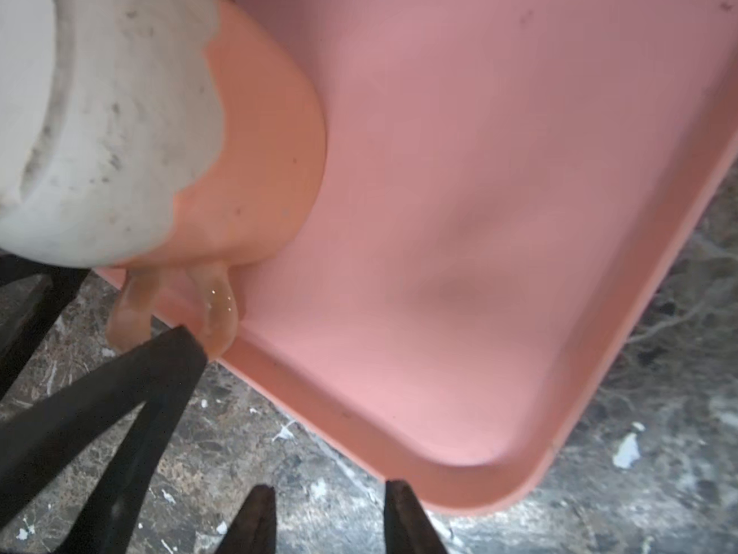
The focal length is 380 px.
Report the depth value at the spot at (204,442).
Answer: Roughly 0.179m
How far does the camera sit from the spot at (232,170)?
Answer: Roughly 0.107m
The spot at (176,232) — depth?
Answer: Roughly 0.101m
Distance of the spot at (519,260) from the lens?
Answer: Roughly 0.132m
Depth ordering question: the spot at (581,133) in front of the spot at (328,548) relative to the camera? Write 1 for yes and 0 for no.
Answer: 1
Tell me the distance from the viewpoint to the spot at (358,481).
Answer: Roughly 0.155m
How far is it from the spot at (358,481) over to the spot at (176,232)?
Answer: Roughly 0.116m
